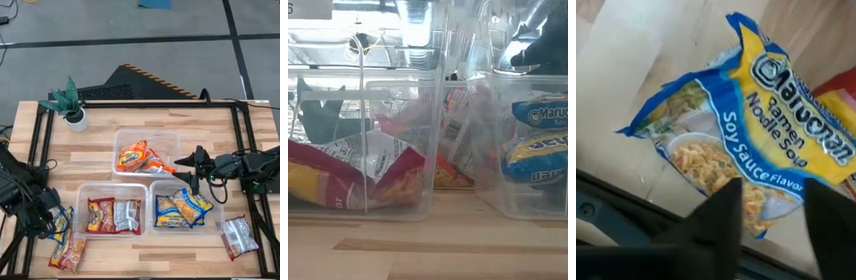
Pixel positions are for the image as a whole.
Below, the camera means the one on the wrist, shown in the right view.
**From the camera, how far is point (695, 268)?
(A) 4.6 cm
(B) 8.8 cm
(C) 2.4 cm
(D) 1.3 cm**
(A)

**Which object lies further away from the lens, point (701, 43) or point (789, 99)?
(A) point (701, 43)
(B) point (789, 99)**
(A)

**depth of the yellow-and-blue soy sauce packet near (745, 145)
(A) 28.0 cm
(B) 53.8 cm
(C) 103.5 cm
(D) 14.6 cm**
(D)

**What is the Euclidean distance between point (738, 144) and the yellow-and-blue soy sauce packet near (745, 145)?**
0.4 cm

